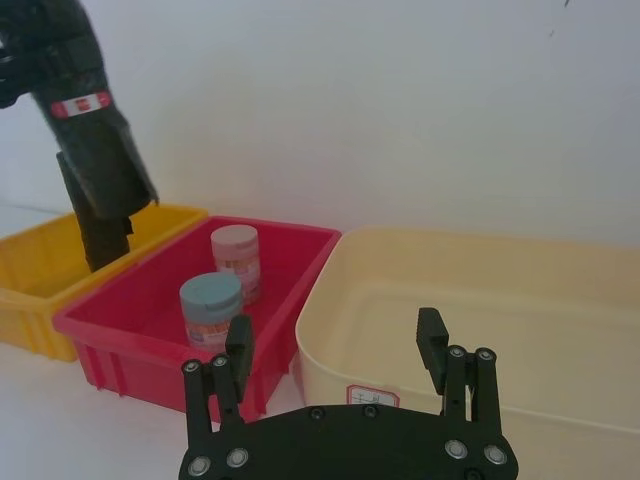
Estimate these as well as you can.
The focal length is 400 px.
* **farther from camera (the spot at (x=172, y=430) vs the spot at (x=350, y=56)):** spot at (x=350, y=56)
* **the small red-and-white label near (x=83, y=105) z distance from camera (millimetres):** 291
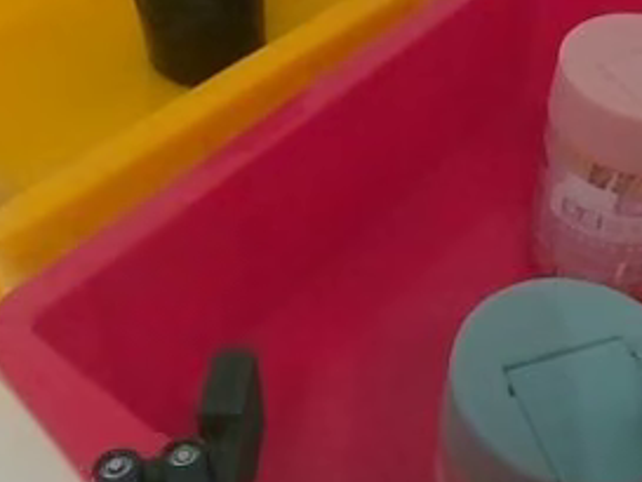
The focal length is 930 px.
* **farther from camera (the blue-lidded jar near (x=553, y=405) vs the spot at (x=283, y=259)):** spot at (x=283, y=259)
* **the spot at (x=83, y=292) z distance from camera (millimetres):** 219
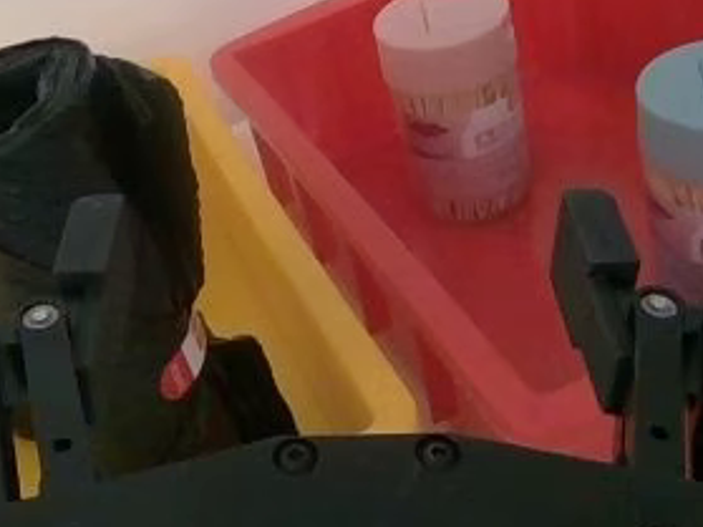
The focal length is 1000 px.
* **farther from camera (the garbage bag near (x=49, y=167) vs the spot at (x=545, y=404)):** spot at (x=545, y=404)
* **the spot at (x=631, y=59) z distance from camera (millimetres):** 436
